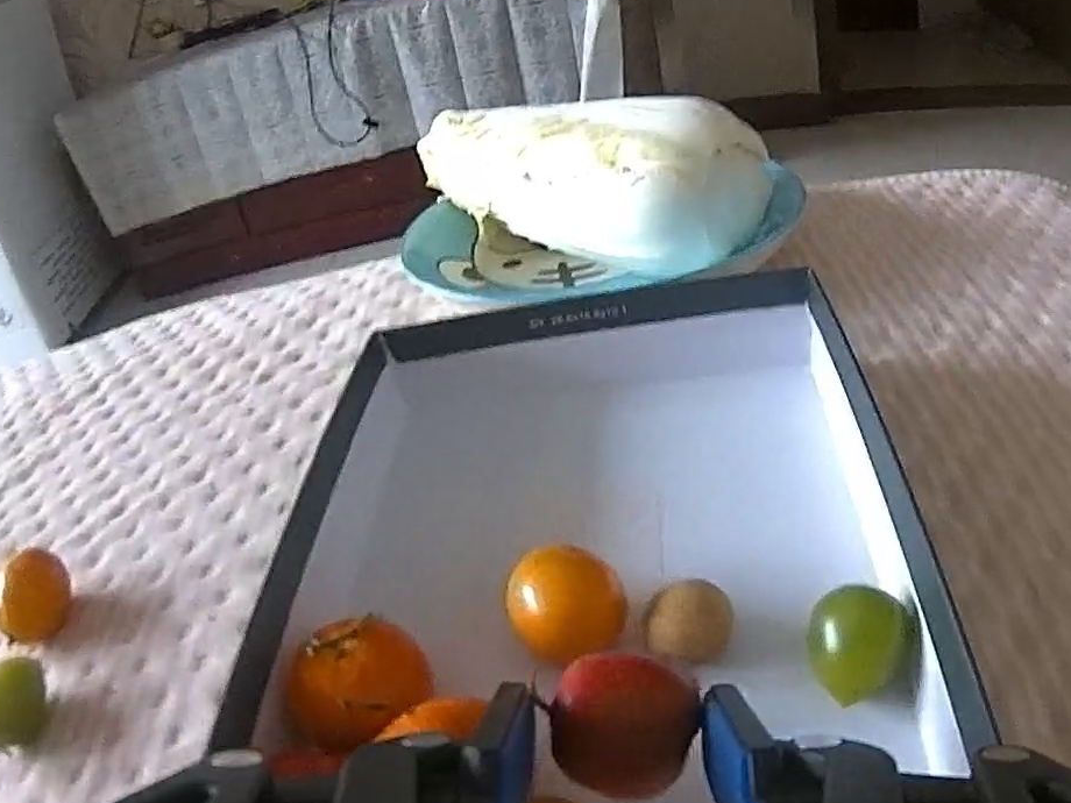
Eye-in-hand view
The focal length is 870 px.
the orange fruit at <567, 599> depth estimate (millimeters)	222
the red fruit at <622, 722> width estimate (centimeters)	2.2
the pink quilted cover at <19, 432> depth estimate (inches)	16.3
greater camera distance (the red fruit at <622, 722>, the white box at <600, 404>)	white box
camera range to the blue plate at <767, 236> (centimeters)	37.7
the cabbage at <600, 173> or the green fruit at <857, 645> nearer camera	green fruit
